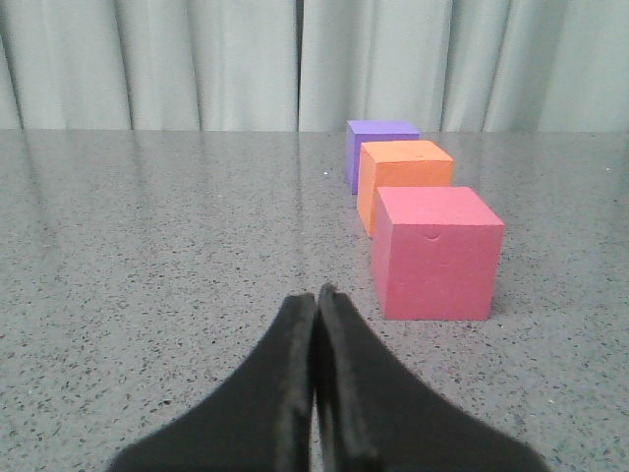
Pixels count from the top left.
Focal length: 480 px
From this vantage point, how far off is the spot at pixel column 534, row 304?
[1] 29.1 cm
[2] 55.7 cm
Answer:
[1]
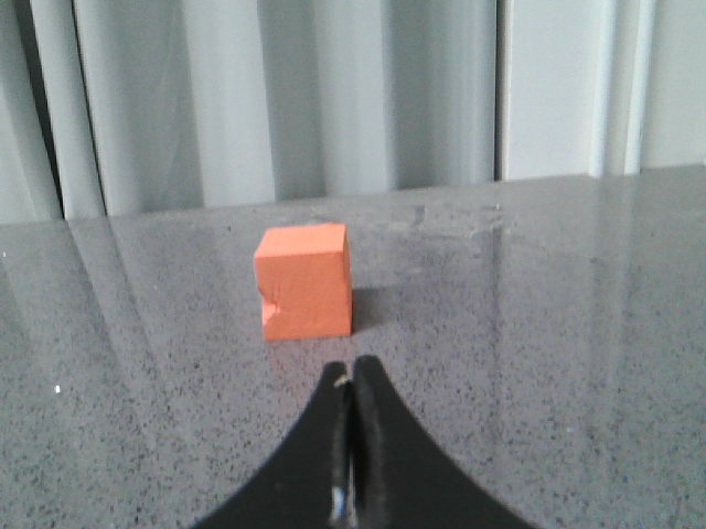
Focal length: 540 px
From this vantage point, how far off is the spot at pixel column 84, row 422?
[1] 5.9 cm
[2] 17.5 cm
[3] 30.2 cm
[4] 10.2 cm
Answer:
[3]
